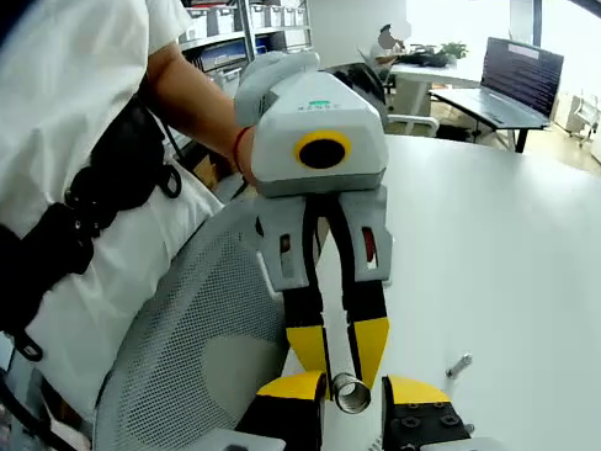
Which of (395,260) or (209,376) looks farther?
(395,260)

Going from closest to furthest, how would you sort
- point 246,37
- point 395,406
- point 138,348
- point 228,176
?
point 395,406
point 138,348
point 246,37
point 228,176

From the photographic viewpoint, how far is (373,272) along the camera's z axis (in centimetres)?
14.2

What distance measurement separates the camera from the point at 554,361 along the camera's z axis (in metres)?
0.180

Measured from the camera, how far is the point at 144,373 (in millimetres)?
195

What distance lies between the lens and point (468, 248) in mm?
353

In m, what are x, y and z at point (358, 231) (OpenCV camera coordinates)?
(0.034, 0.003, 0.152)

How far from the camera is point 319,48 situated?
3.528 meters

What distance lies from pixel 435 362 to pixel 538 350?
15.5cm

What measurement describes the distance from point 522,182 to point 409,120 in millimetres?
956

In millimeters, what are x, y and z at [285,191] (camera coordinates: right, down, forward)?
(-9, -20, 156)

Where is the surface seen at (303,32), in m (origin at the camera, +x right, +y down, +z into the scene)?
(-0.093, -2.595, 2.822)

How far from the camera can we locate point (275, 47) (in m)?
2.510

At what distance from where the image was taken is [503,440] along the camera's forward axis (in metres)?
0.144

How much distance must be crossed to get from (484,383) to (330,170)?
29.2 centimetres

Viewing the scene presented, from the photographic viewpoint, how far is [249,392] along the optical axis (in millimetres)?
273

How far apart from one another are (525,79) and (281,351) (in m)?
0.983

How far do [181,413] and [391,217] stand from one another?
42.8 cm

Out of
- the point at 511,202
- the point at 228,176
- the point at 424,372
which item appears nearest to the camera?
the point at 424,372

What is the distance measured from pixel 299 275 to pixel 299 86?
0.334 feet

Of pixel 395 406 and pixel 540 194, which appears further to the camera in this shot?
pixel 540 194

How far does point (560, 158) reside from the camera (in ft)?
5.733

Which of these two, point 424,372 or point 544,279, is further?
point 544,279
